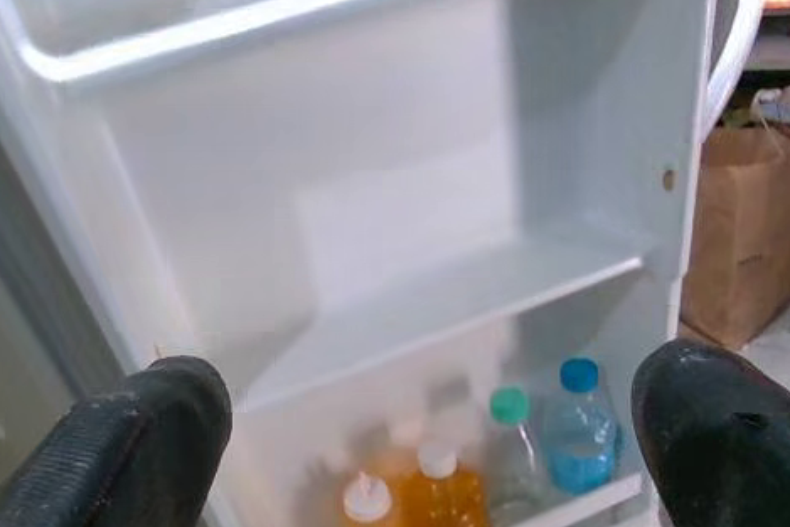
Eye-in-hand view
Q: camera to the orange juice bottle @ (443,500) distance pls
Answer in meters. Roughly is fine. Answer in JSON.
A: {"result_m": 0.58}
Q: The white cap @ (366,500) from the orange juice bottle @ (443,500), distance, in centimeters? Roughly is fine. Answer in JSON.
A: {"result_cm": 7}
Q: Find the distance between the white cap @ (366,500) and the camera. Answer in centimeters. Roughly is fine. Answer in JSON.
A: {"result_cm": 57}
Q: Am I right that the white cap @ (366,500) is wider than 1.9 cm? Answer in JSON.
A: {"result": true}
